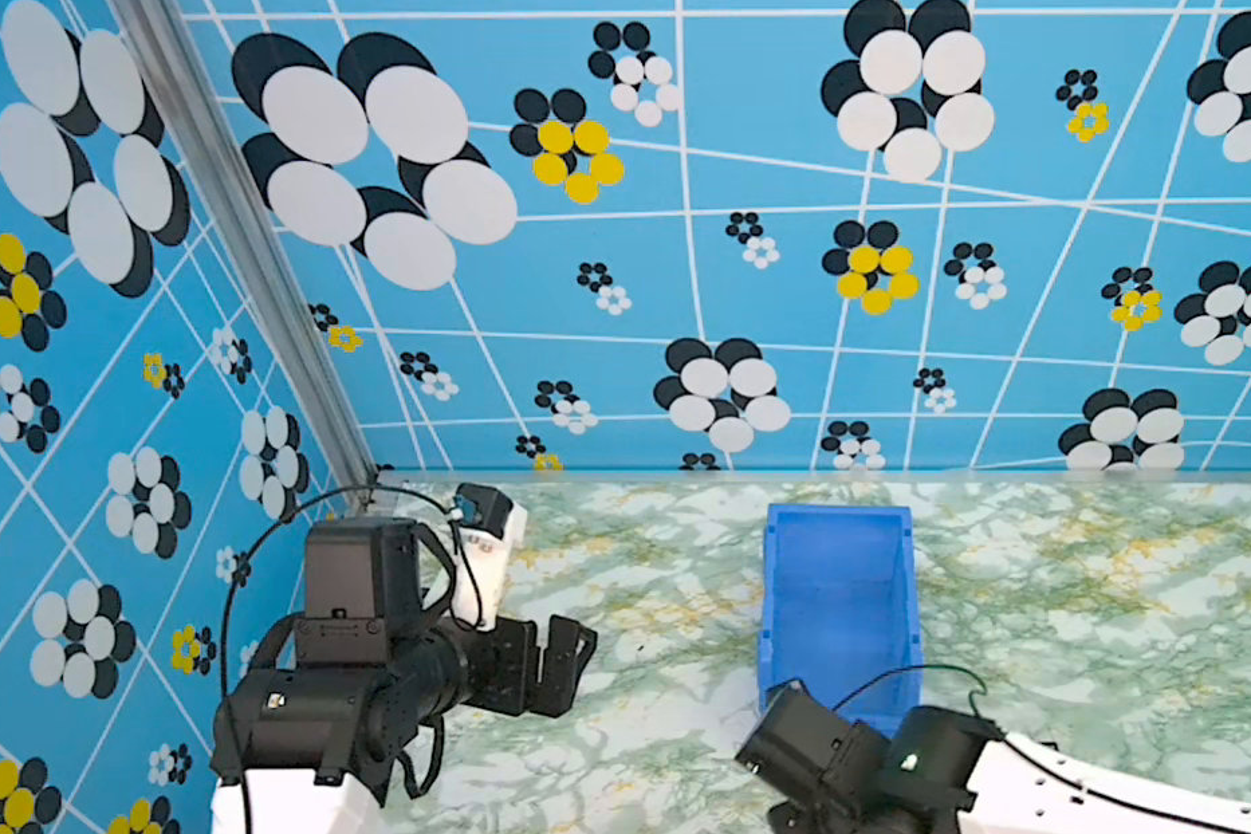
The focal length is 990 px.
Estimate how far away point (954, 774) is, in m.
0.551
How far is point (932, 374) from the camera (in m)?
1.159
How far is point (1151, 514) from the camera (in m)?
1.191
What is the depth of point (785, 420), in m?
1.217
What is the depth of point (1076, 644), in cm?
106.9
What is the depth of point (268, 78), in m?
0.893
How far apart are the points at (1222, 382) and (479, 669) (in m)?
0.930
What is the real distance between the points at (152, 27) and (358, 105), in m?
0.164
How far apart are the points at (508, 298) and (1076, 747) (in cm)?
76.3
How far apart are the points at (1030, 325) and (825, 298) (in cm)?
23.3
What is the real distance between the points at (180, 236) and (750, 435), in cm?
62.3
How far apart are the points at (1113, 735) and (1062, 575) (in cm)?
20.8
